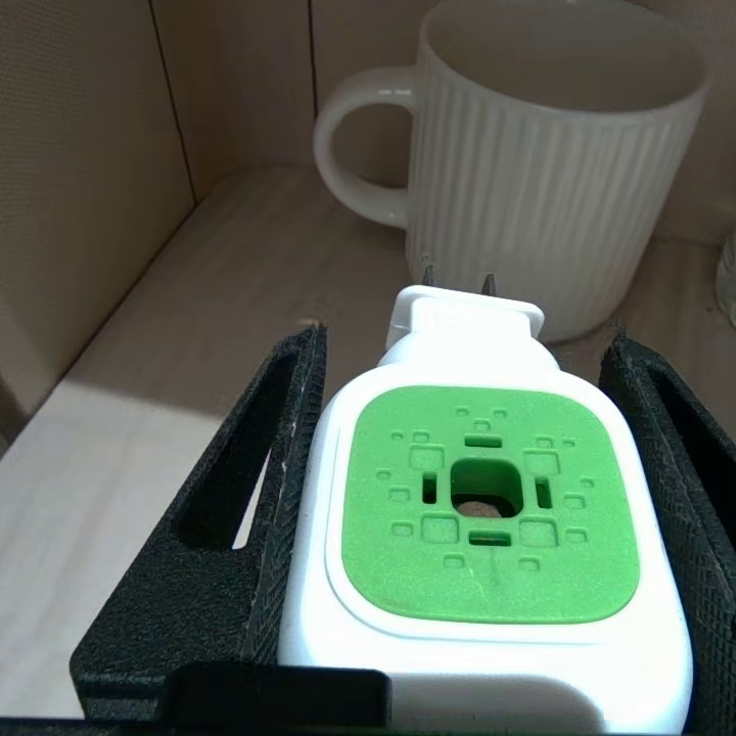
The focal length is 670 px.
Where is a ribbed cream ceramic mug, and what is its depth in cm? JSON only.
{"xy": [551, 194], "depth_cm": 20.7}
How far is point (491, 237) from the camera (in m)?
0.23
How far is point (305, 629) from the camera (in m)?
0.08
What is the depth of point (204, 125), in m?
0.29
